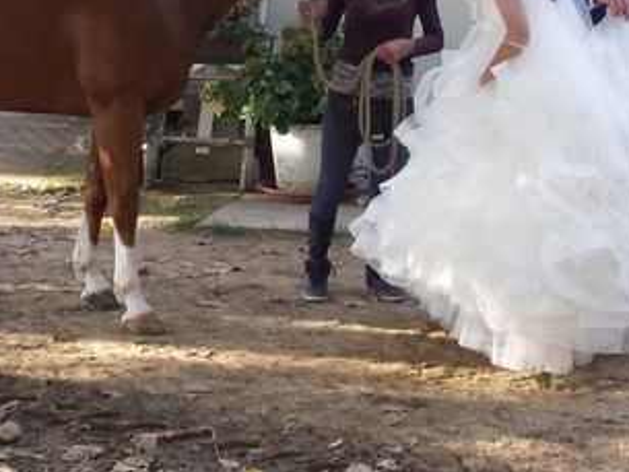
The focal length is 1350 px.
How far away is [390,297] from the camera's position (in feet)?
21.0

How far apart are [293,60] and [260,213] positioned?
3.28 ft

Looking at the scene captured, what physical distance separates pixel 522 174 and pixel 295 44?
3.89 meters

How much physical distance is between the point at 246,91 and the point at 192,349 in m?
3.33

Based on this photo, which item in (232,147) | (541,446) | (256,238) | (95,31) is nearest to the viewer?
(541,446)

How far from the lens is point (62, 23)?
5624 mm

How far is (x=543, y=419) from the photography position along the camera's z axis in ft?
15.7

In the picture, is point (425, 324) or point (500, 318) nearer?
point (500, 318)

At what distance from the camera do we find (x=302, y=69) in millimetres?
8515

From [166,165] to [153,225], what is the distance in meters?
1.32

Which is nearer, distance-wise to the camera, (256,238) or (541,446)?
(541,446)

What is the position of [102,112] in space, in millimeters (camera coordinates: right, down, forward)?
(-875, -512, 5605)

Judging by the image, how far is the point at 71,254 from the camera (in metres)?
7.31

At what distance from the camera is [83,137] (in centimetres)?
1194

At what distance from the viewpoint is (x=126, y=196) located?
5642 millimetres

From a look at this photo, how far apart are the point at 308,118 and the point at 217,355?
3.29 meters

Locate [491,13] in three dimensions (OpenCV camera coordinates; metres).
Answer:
(0.68, -0.86, 5.14)

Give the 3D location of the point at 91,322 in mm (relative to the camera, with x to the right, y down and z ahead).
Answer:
(-966, 375, 5944)

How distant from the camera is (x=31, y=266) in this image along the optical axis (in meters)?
7.01

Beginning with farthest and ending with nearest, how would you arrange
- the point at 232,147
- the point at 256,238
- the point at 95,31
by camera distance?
the point at 232,147
the point at 256,238
the point at 95,31

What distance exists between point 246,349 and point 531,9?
5.95 feet

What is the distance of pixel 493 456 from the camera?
4.43 metres

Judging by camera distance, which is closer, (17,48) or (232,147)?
(17,48)
